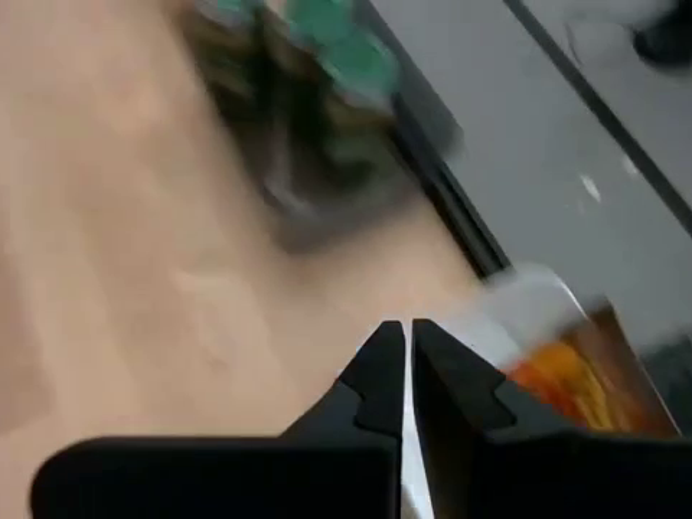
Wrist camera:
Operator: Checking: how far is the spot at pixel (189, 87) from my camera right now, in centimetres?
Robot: about 39.8 centimetres
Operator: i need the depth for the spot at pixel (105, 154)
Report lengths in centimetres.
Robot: about 36.6 centimetres
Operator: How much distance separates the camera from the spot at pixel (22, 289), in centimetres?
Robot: about 32.2 centimetres
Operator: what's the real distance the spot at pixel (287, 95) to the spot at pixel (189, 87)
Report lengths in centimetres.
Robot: about 11.4 centimetres
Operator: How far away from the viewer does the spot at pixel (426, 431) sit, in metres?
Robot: about 0.086 metres
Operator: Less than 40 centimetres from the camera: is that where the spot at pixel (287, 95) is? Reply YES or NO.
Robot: YES
